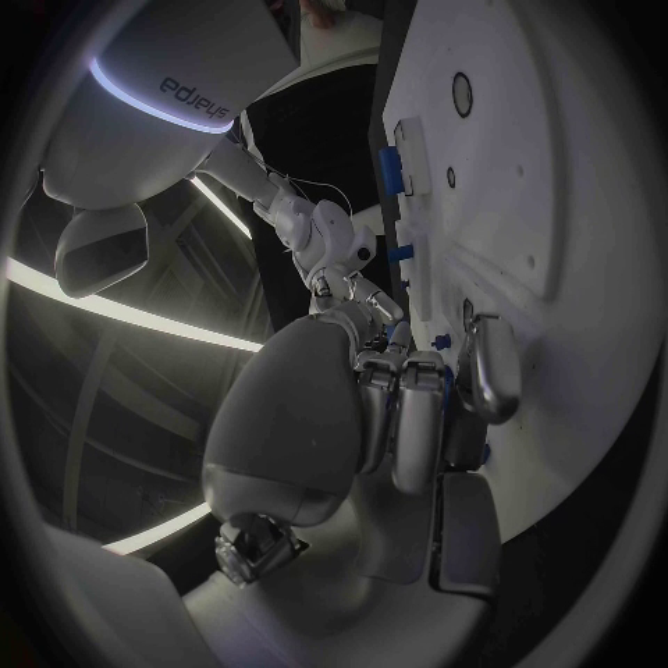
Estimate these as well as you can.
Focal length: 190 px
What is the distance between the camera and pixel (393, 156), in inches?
7.9 inches.

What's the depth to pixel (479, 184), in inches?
2.9 inches.

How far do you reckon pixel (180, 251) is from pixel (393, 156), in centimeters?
264.7 centimeters.

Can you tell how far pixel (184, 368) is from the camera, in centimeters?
186.9 centimeters.

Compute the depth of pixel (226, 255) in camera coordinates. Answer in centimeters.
243.4 centimeters.

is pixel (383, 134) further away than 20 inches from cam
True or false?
False.

